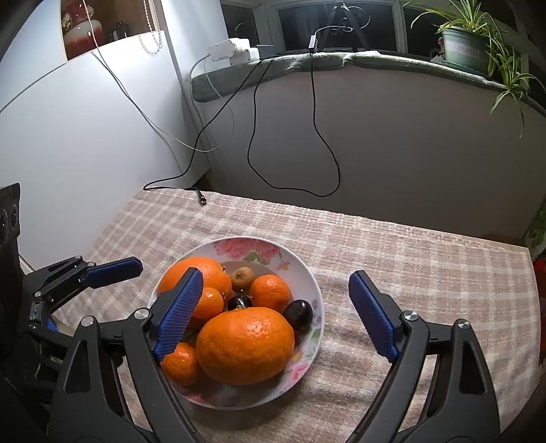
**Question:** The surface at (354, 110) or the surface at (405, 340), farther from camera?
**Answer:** The surface at (354, 110).

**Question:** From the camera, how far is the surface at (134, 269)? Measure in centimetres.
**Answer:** 14.6 centimeters.

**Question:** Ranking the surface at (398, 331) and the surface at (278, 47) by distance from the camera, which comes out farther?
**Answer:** The surface at (278, 47).

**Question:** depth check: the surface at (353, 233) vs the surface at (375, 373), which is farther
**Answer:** The surface at (353, 233).

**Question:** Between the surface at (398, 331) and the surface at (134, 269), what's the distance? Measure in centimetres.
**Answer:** 18.6 centimeters.

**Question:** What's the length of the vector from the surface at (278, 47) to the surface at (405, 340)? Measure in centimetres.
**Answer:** 131.4 centimeters.

